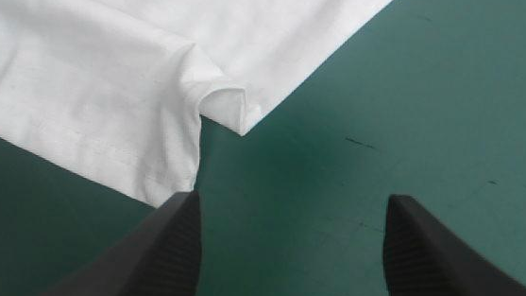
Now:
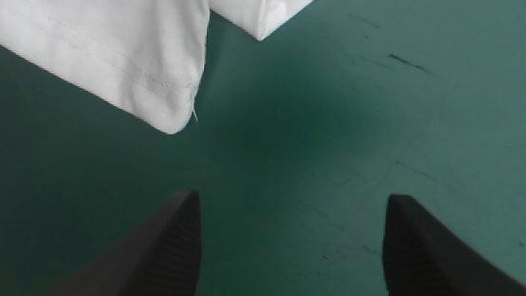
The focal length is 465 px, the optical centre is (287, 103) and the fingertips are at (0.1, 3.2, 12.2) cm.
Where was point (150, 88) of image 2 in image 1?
[158, 181]
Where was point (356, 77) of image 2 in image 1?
[321, 157]
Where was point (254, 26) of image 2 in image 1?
[237, 125]
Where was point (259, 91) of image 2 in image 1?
[244, 176]
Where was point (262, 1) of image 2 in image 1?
[241, 107]
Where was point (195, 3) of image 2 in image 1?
[190, 117]
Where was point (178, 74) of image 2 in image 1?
[179, 169]
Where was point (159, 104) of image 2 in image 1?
[166, 193]
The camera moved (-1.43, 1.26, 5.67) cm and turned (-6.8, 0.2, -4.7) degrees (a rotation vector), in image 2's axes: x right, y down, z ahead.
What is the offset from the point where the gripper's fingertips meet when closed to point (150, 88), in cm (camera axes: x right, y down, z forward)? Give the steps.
Same point in image 1: (158, 181)
Lens distortion: small
Without the rotation = (158, 181) rotated by (6.8, -0.2, 4.7) degrees = (154, 114)
Shift in y = 114 - 88 = 26 px
Pixels from centre = 114 - 103 = 11 px
Depth = (focal length × move down - pixels from centre × move ahead) / shift = (465 × 1.26 - 11 × 5.67) / 26 = (585.9 - 62.37) / 26 = 523.53 / 26 = 20.1 cm
Right of the camera = (x - centre x) × depth / focal length = (150 - 287) × 20.1 / 465 = -5.9 cm
Down from the camera = (y - centre y) × depth / focal length = (88 - 103) × 20.1 / 465 = -0.6 cm
From the fingertips = (right, down, depth) - fingertips = (-5.9, -0.6, 20.1) - (0.1, 3.2, 12.2) = (-6.0, -3.8, 7.9) cm
Between the fingers? no
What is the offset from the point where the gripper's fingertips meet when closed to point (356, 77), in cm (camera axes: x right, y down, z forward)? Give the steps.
Same point in image 1: (321, 157)
Lens distortion: small
Without the rotation = (321, 157) rotated by (6.8, -0.2, 4.7) degrees = (317, 104)
Shift in x = 317 - 356 = -39 px
Pixels from centre = 317 - 287 = 30 px
Depth = (focal length × move right - pixels from centre × move ahead) / shift = (465 × (-1.43) - 30 × 5.67) / (-39) = (-664.95 - 170.1) / (-39) = -835.05 / (-39) = 21.4 cm
Right of the camera = (x - centre x) × depth / focal length = (356 - 287) × 21.4 / 465 = 3.2 cm
Down from the camera = (y - centre y) × depth / focal length = (77 - 103) × 21.4 / 465 = -1.2 cm
From the fingertips = (right, down, depth) - fingertips = (3.2, -1.2, 21.4) - (0.1, 3.2, 12.2) = (3.1, -4.4, 9.2) cm
Between the fingers? no
